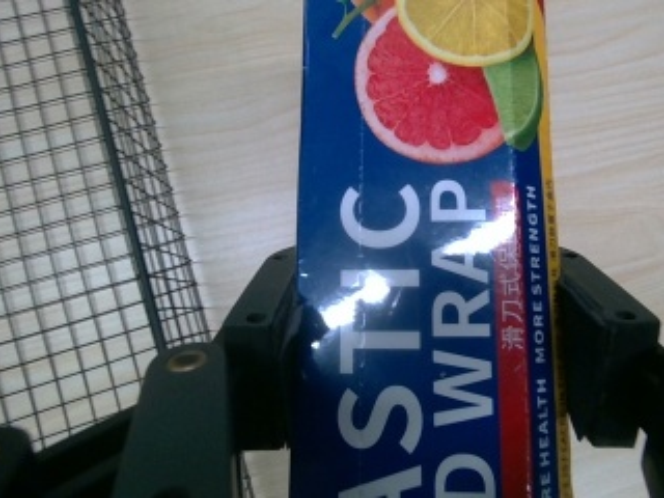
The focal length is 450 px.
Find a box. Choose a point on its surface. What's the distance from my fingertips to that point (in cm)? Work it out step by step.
Where the fingertips would meet: at (416, 279), depth ~ 11.4 cm
Box: at (428, 413), depth ~ 7.8 cm
Ahead = object depth - fingertip depth = 7.8 - 11.4 = -3.6 cm
Right of the fingertips ~ -0.1 cm
Down from the fingertips ~ 2.1 cm
Distance = sqrt(ahead**2 + right**2 + down**2) = sqrt((-3.6)**2 + (-0.1)**2 + 2.1**2) = 4.2 cm
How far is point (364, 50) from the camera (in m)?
0.09
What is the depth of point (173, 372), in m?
0.06
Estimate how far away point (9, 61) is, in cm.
24.0
